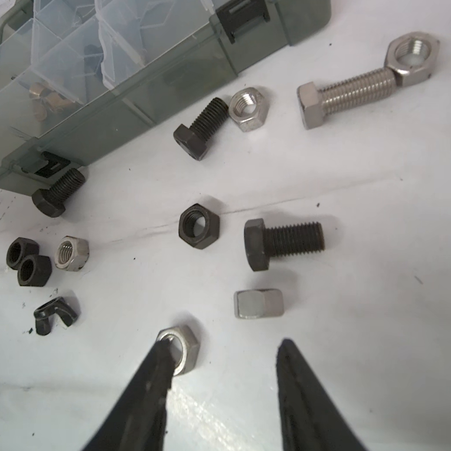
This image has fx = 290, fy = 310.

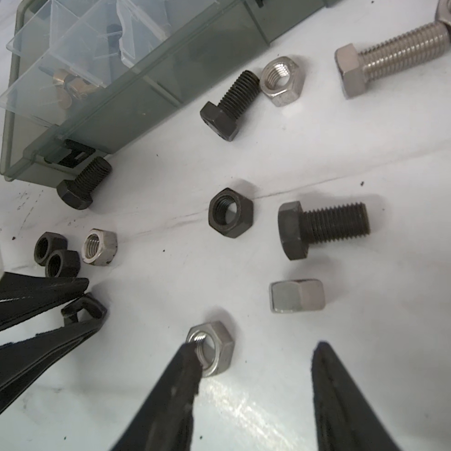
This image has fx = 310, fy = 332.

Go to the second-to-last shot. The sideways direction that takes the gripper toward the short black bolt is right.
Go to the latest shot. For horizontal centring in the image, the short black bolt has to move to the left.
